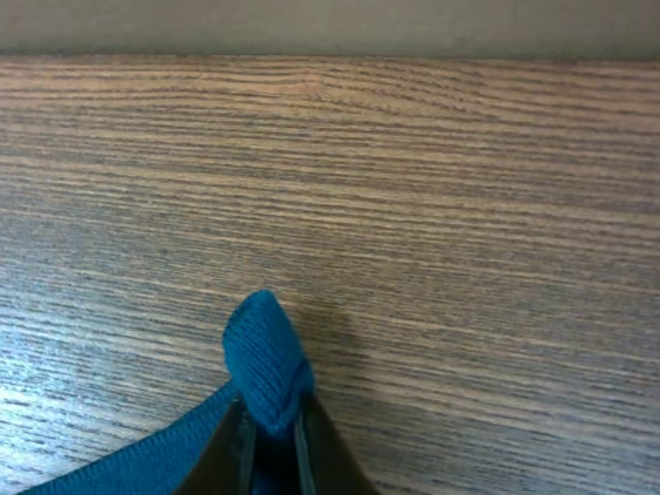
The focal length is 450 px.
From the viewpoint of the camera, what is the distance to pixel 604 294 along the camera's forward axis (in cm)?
11.3

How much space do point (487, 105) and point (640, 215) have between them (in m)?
0.047

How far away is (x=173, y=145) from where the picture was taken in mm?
125

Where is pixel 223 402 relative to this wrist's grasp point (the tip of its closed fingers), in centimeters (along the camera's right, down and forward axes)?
(-1.5, 0.1, 0.7)

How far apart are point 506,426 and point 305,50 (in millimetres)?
113

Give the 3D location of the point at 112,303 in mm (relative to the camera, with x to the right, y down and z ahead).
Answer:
(-56, 14, 110)

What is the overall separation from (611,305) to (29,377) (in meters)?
0.142

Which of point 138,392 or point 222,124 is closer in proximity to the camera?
point 138,392

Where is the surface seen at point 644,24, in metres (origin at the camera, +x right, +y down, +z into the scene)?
(0.078, -0.056, 0.120)

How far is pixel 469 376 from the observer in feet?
0.348

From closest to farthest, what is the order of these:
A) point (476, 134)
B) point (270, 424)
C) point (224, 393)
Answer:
1. point (270, 424)
2. point (224, 393)
3. point (476, 134)

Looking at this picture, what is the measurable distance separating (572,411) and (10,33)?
0.183 meters

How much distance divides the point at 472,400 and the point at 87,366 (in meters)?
0.092

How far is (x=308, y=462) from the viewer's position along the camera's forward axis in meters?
0.063

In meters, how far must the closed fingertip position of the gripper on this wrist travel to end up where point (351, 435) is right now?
0.018

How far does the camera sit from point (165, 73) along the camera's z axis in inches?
5.21

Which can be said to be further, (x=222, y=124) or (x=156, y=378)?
(x=222, y=124)

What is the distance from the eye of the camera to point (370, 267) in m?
0.114

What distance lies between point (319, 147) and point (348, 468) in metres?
0.086

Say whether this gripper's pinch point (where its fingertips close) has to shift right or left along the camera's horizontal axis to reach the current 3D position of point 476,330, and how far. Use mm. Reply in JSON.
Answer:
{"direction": "right", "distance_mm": 45}

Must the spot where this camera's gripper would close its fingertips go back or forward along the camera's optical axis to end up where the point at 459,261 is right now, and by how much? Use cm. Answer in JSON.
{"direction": "forward", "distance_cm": 2.1}

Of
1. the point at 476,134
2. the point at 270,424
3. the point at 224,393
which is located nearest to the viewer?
the point at 270,424

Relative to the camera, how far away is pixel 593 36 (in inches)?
4.93

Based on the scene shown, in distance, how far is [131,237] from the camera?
0.115 m

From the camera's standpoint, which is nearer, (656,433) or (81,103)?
(656,433)

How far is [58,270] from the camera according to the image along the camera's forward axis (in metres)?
0.112

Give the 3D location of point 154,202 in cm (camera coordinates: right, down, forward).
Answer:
(-4.8, -1.2, 11.9)
